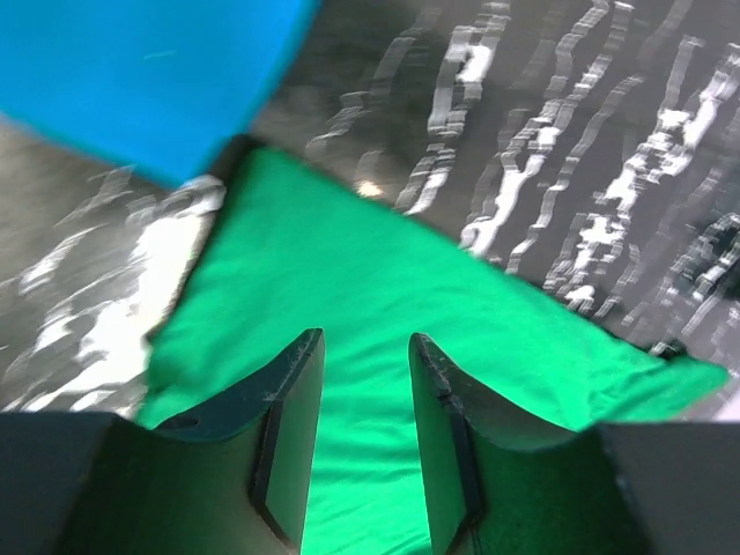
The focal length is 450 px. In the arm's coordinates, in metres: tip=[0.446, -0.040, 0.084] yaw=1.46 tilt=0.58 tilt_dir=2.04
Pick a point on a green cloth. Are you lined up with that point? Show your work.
Green cloth: pixel (302, 254)
Where the gripper would land: (294, 252)
Offset right in the picture ≈ 0.004 m
Offset up in the picture ≈ -0.002 m
Picture right, in the arm's axes = (cos(yaw), sin(yaw)) = (cos(1.46), sin(1.46)) = (0.111, 0.994)
Picture up, in the arm's axes = (-sin(yaw), cos(yaw)) = (-0.994, 0.111)
Move = offset right × picture right + offset up × picture up = 0.004 × (0.111, 0.994) + (-0.002) × (-0.994, 0.111) = (0.002, 0.004) m
New position = tip + move = (0.446, -0.040) + (0.002, 0.004) = (0.448, -0.036) m
Length of the move = √(0.002² + 0.004²) = 0.004 m
Lined up (within 0.02 m)? 0.004 < 0.02, so yes
